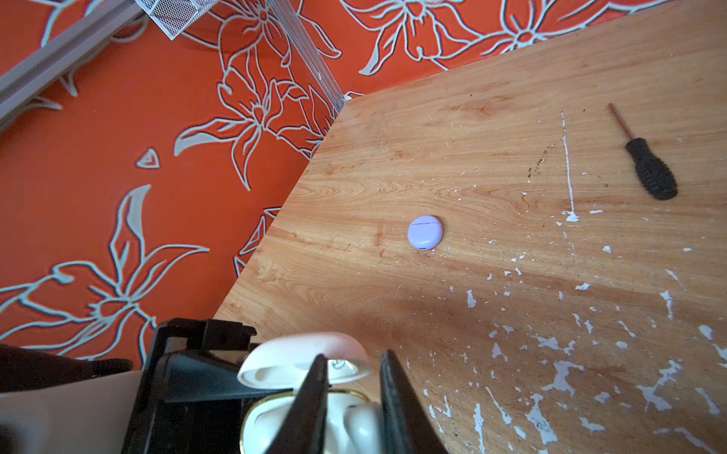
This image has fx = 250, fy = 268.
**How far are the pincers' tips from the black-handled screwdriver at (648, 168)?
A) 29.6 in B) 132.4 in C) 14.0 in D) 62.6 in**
C) 14.0 in

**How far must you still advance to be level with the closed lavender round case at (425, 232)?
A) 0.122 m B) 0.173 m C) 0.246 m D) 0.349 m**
C) 0.246 m

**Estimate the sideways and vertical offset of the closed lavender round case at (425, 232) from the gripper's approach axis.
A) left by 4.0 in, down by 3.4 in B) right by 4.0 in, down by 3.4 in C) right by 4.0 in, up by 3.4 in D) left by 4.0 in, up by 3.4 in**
B) right by 4.0 in, down by 3.4 in

